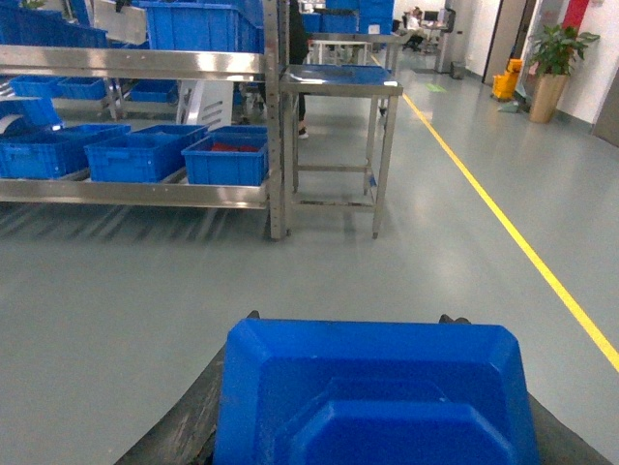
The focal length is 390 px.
measured depth of the point at (141, 68): 1.51m
camera depth of the point at (270, 162): 1.85m
farther one between the point at (391, 112) and the point at (210, 29): the point at (391, 112)
far object the point at (23, 18) vs the point at (305, 360): the point at (23, 18)
